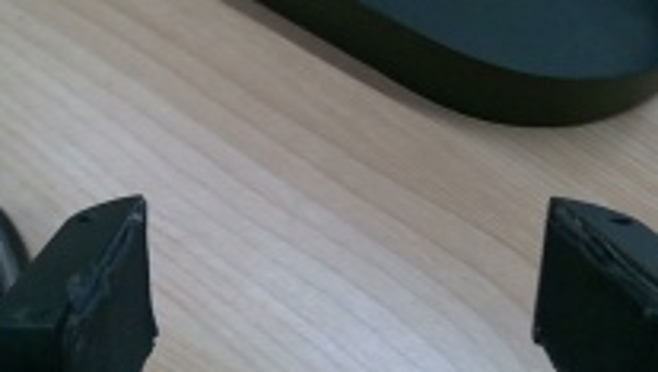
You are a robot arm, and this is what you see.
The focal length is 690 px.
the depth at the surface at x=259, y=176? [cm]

23.5 cm

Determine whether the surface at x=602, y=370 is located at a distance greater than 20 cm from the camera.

no

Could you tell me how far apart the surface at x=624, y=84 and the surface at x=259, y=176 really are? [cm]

12.5 cm

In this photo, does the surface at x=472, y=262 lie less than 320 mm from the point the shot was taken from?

yes

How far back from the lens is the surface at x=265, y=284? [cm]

21.7 cm

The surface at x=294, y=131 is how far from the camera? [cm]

24.3 cm

